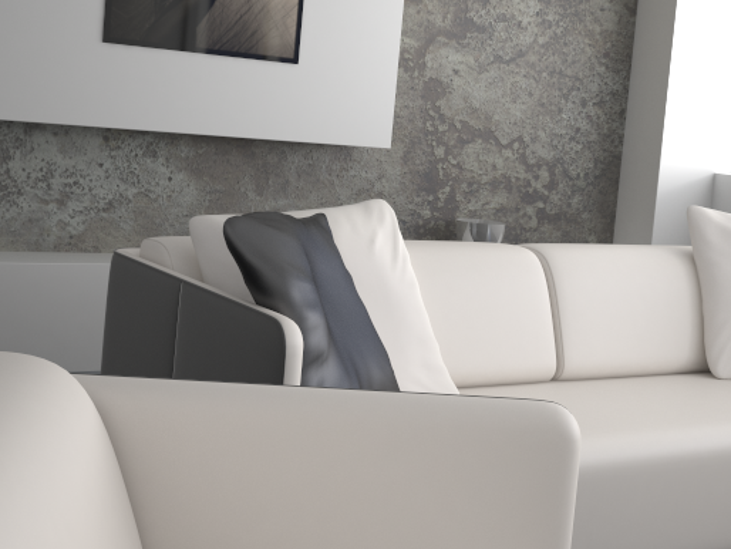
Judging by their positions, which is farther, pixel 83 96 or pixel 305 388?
pixel 83 96

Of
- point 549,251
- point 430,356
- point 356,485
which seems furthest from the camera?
point 549,251

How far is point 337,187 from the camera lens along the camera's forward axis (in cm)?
528

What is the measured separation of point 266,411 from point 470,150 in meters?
4.00

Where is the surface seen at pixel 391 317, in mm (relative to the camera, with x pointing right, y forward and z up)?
(62, 2896, -99)

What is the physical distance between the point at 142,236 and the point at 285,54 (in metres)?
0.89

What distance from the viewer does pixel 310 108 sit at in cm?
486

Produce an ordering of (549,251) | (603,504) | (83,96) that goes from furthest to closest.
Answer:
(83,96)
(549,251)
(603,504)

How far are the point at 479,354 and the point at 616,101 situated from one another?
122 inches

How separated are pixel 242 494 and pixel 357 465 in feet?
0.50

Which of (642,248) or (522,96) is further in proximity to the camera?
(522,96)

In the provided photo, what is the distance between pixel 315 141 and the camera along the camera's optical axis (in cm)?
489

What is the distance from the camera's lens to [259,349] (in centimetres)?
226

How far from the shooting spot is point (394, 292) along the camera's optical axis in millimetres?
2923

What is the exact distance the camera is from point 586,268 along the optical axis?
3375mm

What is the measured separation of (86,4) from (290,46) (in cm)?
77

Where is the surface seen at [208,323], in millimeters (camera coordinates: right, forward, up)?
(-297, 2449, -92)

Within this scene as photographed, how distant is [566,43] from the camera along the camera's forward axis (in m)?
5.72

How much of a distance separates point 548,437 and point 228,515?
17.1 inches

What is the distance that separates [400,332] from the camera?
9.51 ft

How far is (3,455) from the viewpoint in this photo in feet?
4.04

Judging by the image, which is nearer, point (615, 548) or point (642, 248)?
point (615, 548)

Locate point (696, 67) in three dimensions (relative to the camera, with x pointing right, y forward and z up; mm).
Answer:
(1558, 5752, 976)
